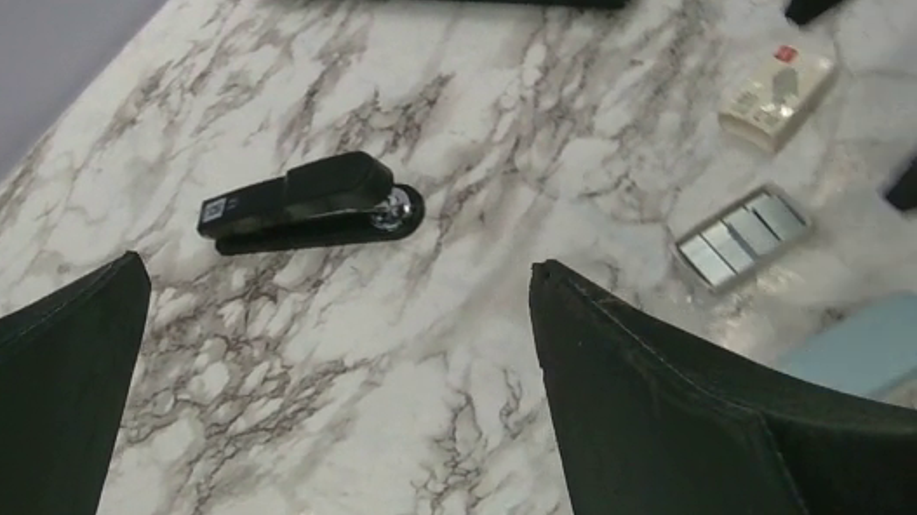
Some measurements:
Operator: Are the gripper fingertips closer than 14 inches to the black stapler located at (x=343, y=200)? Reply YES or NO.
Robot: YES
